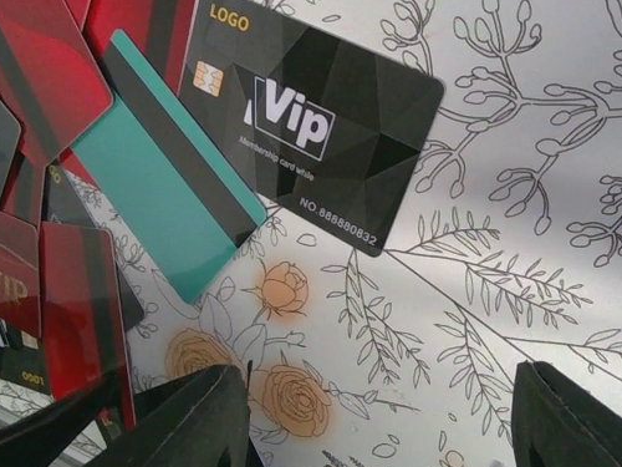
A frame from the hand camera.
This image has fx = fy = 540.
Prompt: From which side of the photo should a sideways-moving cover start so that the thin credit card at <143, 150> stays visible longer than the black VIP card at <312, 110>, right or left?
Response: Right.

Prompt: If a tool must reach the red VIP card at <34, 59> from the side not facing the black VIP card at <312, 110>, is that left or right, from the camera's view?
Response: Left.

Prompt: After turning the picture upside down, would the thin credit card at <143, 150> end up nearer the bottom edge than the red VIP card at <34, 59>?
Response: No.

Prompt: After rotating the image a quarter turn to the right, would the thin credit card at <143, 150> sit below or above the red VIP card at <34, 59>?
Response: Below.

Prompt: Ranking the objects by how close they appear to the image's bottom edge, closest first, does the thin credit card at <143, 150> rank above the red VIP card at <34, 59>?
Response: Yes.

